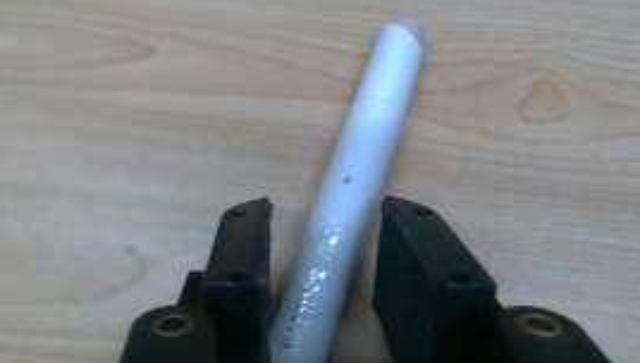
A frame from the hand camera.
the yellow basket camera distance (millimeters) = No yellow basket visible
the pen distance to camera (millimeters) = 97
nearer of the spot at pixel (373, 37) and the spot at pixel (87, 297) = spot at pixel (87, 297)
